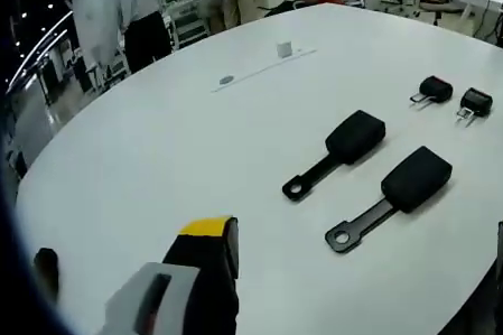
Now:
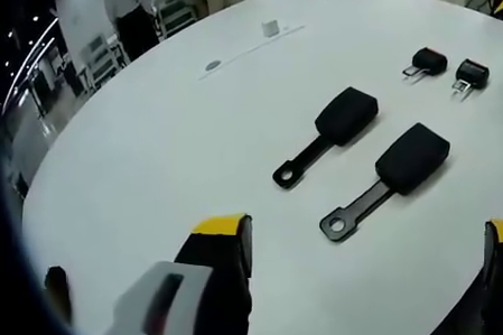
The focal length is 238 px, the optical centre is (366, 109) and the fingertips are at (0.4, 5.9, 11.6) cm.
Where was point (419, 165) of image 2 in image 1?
[422, 186]
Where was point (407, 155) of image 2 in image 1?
[411, 175]
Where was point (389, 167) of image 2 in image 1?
[394, 186]
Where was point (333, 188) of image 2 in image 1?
[339, 203]
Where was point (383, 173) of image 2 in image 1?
[388, 191]
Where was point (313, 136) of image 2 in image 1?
[322, 154]
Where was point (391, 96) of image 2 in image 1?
[398, 121]
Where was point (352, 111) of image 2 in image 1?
[361, 133]
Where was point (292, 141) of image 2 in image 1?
[302, 158]
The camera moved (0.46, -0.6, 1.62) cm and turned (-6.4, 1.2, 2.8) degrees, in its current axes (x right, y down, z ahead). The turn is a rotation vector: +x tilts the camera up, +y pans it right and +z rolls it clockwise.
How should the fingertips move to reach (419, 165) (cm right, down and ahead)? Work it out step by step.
Same point in image 1: (422, 186)
Lens distortion: too large to triangulate
Depth by eye ≈ 23.3 cm
Right of the camera ≈ 5.4 cm
Down from the camera ≈ 5.8 cm
From the fingertips = (right, down, depth) - fingertips = (5.4, 5.8, 23.3) - (0.4, 5.9, 11.6) = (5.0, -0.1, 11.7) cm
Is that point where the fingertips would close? no
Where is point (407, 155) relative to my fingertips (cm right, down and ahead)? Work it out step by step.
Same point in image 1: (411, 175)
Lens distortion: too large to triangulate
Depth by eye ≈ 24.2 cm
Right of the camera ≈ 4.3 cm
Down from the camera ≈ 4.8 cm
From the fingertips = (right, down, depth) - fingertips = (4.3, 4.8, 24.2) - (0.4, 5.9, 11.6) = (3.9, -1.1, 12.6) cm
Is that point where the fingertips would close? no
